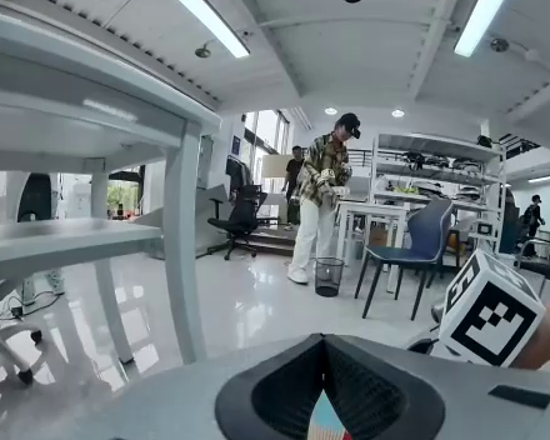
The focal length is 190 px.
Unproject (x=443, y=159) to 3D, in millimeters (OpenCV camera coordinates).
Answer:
(2204, -914, 1912)

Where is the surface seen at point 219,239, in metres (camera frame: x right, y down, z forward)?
(-0.830, 0.277, 2.854)

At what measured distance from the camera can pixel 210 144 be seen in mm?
3525

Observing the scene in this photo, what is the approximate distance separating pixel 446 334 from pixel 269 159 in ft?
16.91

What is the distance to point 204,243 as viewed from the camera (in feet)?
8.59

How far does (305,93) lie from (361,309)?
3.53m

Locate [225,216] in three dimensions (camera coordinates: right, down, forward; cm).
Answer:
(-87.5, -6.1, 343.4)

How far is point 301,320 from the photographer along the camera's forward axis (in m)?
1.03

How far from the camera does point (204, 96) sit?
355.5 cm

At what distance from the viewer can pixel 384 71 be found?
7.165ft

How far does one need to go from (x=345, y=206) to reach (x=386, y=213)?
0.36 m

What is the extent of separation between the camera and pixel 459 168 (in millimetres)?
1808

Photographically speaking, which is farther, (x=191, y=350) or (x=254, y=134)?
(x=254, y=134)

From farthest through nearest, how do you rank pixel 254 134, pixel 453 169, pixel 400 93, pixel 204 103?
pixel 254 134 → pixel 204 103 → pixel 400 93 → pixel 453 169

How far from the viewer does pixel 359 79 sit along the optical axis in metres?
2.53

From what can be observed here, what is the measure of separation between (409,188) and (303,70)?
2442 millimetres

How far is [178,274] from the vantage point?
319mm

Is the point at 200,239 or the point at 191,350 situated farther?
the point at 200,239

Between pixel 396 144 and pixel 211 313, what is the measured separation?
121.18 inches

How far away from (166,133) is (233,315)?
3.518 ft

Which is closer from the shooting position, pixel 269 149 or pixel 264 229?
pixel 264 229

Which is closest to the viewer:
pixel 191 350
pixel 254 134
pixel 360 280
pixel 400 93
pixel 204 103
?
pixel 191 350

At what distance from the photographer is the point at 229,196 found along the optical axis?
13.447 ft
